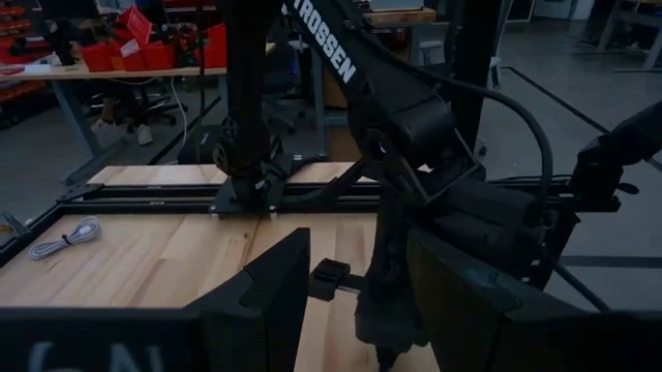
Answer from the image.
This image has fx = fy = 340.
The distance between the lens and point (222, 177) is 73cm.
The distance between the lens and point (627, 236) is 183cm.
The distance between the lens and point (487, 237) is 23cm.
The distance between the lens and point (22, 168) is 286cm.
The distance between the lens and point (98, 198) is 67cm.
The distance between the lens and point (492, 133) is 303cm.
